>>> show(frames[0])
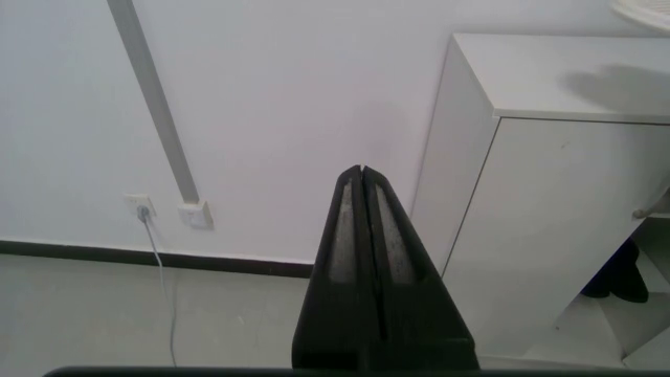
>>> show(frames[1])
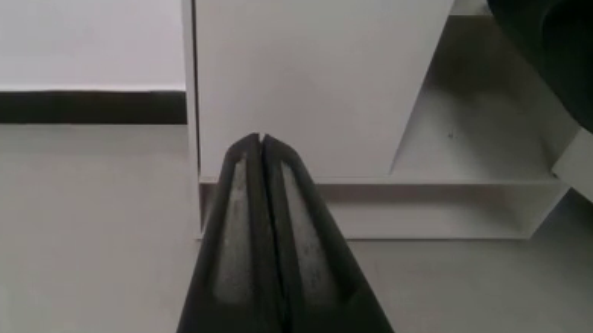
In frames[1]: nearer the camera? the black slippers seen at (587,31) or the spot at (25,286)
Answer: The black slippers seen at (587,31)
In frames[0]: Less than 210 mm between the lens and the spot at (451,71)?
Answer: No
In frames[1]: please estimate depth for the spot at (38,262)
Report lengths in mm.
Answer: 588 mm
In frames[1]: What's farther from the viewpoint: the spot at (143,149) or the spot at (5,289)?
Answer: The spot at (143,149)
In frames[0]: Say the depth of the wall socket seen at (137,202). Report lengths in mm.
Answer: 808 mm
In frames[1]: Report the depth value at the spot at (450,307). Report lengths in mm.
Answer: 640 mm
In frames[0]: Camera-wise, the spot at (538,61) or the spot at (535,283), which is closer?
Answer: The spot at (538,61)
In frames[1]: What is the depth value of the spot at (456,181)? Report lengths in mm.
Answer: 609 mm
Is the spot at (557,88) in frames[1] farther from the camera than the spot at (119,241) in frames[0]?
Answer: No
